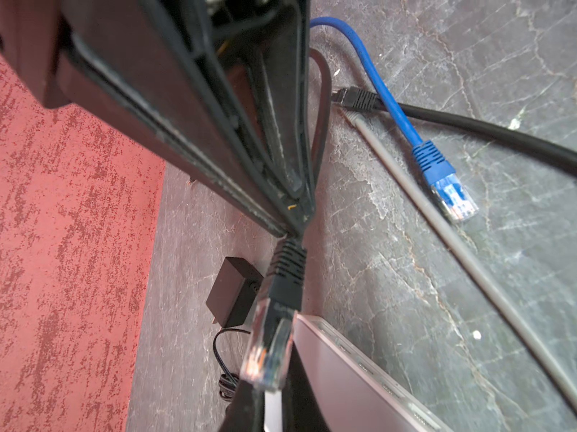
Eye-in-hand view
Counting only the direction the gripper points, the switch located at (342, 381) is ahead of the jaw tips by 1.5 centimeters.
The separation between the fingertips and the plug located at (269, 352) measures 1.5 centimeters.
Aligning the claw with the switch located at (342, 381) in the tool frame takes 3.7 centimeters right and 4.2 centimeters down.
